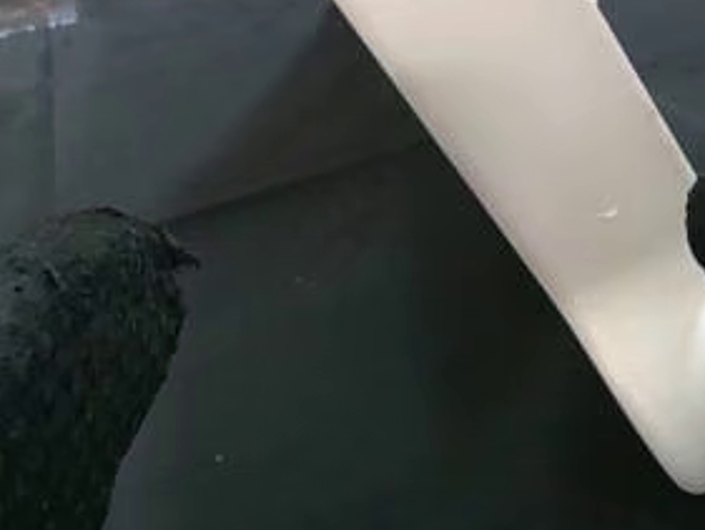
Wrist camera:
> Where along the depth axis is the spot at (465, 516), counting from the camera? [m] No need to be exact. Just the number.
0.23
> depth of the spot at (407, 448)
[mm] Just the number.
248
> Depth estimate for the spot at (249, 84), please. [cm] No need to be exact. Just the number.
48
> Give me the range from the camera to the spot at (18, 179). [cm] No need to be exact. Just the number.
43
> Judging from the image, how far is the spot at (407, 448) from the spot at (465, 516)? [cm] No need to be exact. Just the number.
3
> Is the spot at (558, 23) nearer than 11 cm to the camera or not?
No
